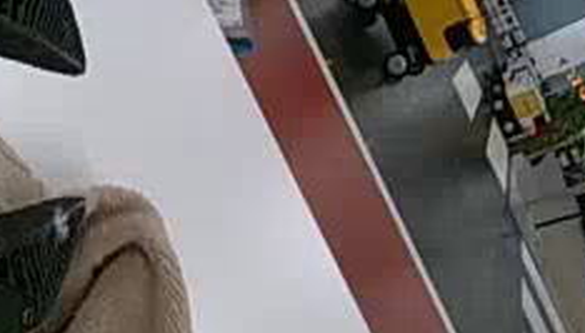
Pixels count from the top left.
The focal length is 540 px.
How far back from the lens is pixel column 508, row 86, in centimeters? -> 838.2 cm
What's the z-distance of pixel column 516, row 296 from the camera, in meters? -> 5.051 m
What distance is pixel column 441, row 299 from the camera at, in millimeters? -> 3285 mm
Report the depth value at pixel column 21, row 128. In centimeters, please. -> 27.8 cm
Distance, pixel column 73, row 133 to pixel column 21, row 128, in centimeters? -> 3.2 cm
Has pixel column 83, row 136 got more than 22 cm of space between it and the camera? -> Yes
